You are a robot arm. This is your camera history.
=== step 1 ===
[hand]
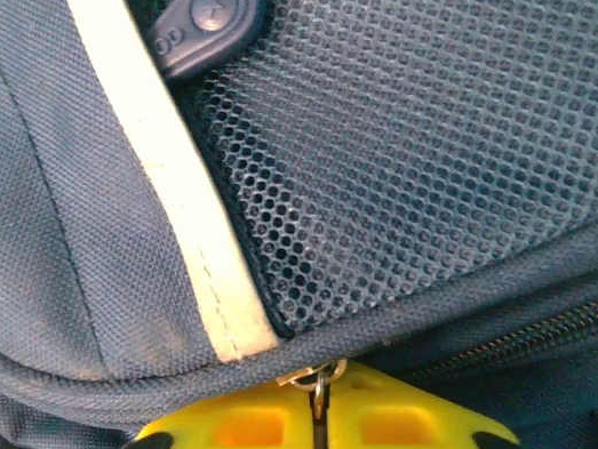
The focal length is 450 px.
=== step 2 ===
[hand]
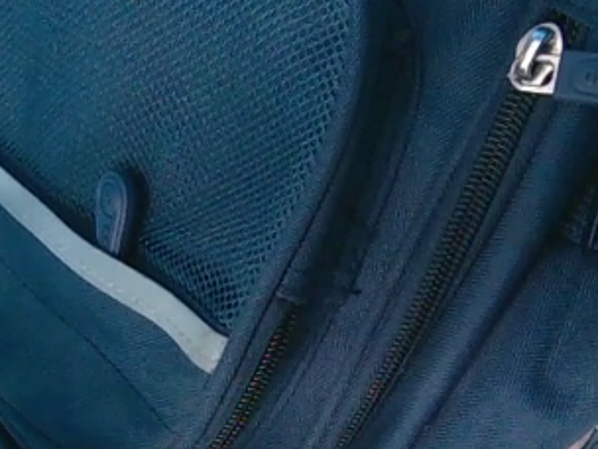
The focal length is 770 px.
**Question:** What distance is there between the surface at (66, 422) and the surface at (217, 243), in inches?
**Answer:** 3.2 inches.

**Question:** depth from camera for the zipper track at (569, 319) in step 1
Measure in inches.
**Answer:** 3.1 inches.

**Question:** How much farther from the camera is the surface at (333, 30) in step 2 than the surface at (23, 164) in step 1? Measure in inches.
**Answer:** 3.1 inches.

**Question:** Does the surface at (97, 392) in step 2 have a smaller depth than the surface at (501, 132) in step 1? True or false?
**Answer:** False.

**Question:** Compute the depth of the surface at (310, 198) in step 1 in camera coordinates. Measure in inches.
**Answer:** 2.7 inches.

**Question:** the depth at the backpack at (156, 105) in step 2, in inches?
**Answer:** 7.5 inches.

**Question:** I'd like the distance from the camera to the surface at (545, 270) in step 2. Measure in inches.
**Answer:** 6.5 inches.

